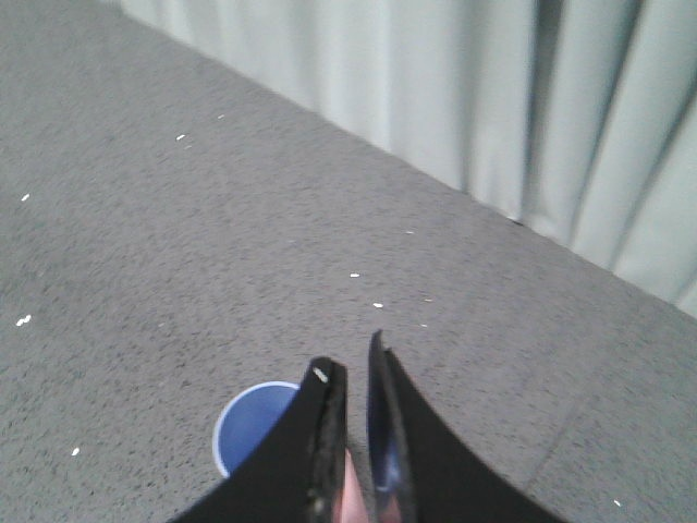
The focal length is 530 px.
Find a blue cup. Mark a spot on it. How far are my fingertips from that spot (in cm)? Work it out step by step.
Where the fingertips would meet: at (358, 396), depth ~ 11.7 cm
Blue cup: at (253, 413), depth ~ 40.1 cm
Ahead = object depth - fingertip depth = 40.1 - 11.7 = 28.4 cm
Right of the fingertips ~ -7.1 cm
Down from the fingertips ~ 9.1 cm
Total distance = sqrt(ahead**2 + right**2 + down**2) = sqrt(28.4**2 + (-7.1)**2 + 9.1**2) = 30.7 cm
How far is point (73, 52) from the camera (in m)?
0.890
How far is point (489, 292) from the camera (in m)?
0.589
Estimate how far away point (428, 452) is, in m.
0.076
